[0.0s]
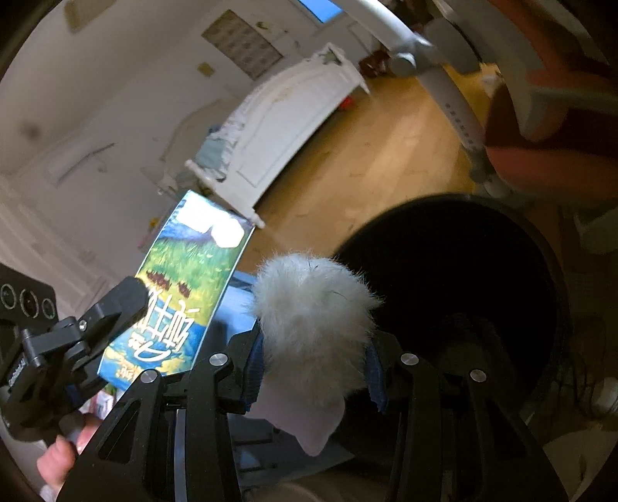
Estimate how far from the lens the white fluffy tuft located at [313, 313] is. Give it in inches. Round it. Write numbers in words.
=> four inches
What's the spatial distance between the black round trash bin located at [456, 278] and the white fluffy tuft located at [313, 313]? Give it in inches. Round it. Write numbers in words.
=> thirteen inches
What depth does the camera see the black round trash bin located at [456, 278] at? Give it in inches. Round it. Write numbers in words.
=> thirteen inches
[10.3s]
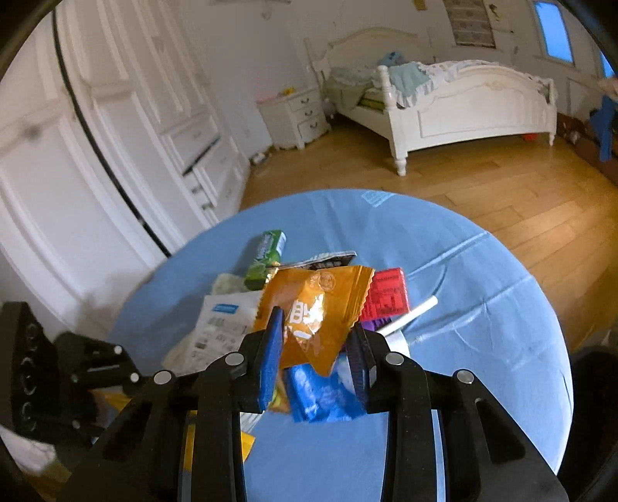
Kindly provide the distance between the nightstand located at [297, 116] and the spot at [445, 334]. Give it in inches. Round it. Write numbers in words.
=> ninety-eight inches
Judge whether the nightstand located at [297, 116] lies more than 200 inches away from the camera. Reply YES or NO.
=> NO
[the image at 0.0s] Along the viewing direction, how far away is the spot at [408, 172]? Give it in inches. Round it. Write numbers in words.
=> thirty-nine inches
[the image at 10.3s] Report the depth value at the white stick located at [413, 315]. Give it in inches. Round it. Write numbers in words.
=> six inches
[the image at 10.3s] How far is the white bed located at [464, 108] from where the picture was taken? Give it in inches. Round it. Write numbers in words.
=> forty-two inches
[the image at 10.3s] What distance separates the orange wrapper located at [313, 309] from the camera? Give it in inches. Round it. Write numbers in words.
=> four inches
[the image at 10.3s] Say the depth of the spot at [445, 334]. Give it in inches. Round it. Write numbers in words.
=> six inches
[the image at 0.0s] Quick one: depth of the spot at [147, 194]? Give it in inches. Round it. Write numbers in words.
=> one hundred three inches
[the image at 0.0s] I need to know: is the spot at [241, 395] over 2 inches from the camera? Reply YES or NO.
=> YES
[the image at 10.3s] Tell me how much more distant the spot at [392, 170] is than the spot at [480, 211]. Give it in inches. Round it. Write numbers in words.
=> nineteen inches
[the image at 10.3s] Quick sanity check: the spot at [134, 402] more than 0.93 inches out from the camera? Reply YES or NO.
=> YES
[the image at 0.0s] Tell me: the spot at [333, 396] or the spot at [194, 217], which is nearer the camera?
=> the spot at [333, 396]
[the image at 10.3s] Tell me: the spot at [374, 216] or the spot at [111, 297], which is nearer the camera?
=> the spot at [374, 216]
